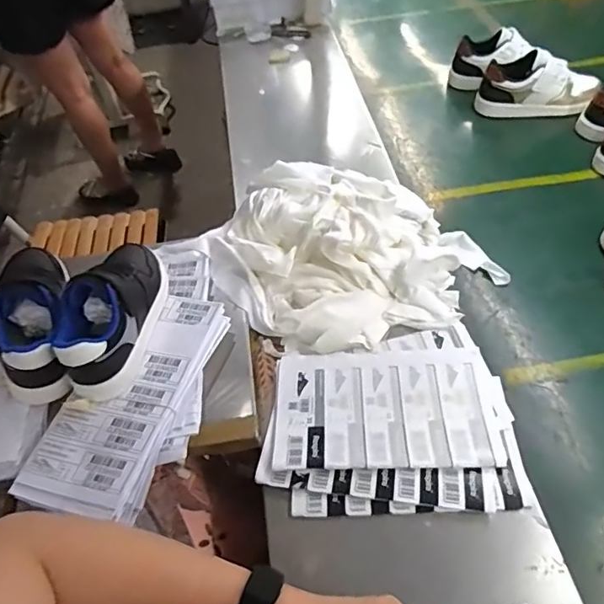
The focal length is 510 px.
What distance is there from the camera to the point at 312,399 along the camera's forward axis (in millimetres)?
570

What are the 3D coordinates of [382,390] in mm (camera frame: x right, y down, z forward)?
(91, 100, 568)

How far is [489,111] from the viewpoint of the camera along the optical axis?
0.950 metres

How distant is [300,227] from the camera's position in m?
0.653

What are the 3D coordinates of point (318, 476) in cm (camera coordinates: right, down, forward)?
(1.7, 17.8, 51.1)

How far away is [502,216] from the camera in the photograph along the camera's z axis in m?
0.788

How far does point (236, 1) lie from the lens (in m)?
1.144

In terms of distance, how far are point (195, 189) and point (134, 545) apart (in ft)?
5.842

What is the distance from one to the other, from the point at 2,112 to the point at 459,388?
2.216 metres

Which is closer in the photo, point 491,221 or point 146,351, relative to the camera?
point 146,351

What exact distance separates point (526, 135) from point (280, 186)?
55.1 cm

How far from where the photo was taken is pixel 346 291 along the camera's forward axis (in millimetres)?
636

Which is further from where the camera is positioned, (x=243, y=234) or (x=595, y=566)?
(x=243, y=234)

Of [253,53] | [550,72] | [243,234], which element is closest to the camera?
[243,234]

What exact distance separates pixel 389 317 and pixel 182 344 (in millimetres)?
252

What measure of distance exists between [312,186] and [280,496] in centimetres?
38.7

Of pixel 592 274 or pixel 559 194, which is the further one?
pixel 559 194

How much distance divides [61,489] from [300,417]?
0.242 meters

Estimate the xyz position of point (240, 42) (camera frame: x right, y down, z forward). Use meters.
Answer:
(-0.143, -0.607, 1.206)

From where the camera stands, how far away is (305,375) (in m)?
0.591

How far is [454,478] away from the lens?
495 millimetres

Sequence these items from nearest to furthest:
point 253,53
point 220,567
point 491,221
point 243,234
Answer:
point 220,567
point 243,234
point 491,221
point 253,53

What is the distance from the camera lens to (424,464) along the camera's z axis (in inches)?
19.94
